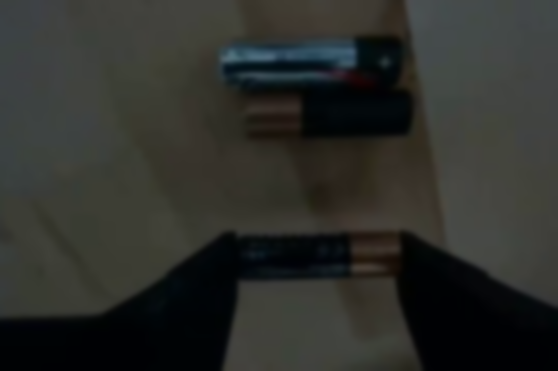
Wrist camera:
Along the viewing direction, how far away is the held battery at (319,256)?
9.0 centimetres
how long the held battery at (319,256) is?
4.4 centimetres
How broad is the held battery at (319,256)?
1.2 centimetres
